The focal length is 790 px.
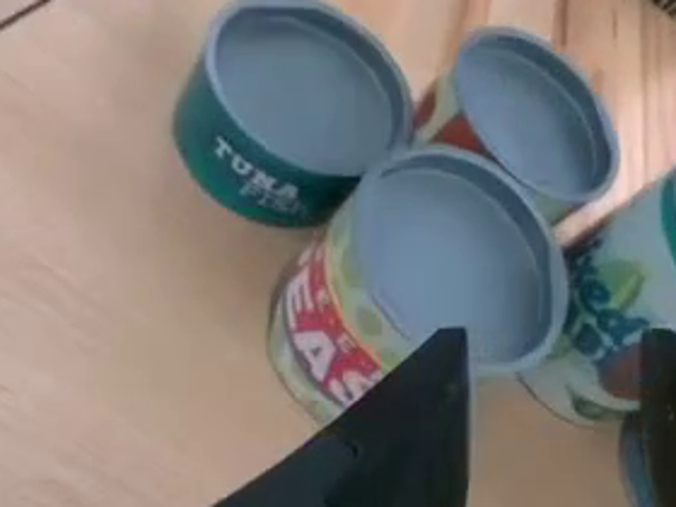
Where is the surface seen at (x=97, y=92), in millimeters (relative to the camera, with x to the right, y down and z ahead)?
(-67, -46, 239)

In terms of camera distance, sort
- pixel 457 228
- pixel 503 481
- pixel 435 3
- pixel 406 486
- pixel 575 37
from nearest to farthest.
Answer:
pixel 406 486 → pixel 457 228 → pixel 503 481 → pixel 435 3 → pixel 575 37

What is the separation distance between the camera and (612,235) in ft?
0.73

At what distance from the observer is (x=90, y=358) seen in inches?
8.03

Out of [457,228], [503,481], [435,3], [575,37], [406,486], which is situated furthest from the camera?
[575,37]

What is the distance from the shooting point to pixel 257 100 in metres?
0.22

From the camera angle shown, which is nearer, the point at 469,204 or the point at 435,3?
the point at 469,204

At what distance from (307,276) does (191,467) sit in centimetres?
5.4

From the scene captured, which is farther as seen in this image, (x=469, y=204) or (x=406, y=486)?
(x=469, y=204)

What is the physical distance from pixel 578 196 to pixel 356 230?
0.253ft

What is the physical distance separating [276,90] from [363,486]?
178mm

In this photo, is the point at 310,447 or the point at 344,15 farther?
the point at 344,15

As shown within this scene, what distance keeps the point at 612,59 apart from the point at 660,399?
401mm

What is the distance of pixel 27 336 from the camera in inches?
7.89

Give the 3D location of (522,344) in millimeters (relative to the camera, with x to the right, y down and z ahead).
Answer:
(44, 22, 184)

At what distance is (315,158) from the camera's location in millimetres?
222

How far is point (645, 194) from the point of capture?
0.717 feet

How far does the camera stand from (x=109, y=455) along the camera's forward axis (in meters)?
0.20

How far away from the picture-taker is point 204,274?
228mm

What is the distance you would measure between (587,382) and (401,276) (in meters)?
0.09

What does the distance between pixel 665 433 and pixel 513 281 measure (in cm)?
10.5

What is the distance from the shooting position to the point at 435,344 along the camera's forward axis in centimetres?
9.9

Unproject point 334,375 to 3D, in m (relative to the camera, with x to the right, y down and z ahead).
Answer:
(0.000, 0.031, 0.203)
